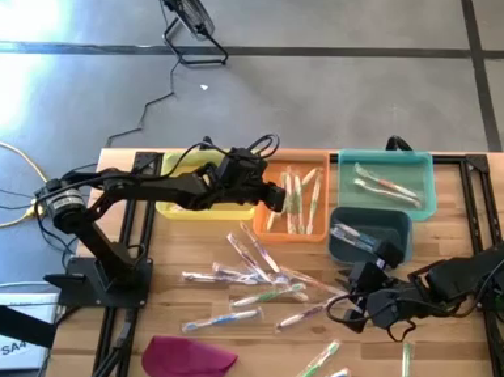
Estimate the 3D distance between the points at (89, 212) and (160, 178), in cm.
15.4
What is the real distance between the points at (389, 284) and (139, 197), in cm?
48.6
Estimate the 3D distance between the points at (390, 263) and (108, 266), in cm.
59.3
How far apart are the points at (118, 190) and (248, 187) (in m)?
0.310
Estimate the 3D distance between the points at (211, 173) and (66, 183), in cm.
27.7
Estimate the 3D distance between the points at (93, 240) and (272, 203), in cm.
37.4
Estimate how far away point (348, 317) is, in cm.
77.6
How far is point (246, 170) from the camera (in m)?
0.875
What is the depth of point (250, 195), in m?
0.967
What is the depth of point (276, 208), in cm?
94.8
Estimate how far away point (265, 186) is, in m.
0.983
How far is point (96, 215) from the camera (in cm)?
70.6
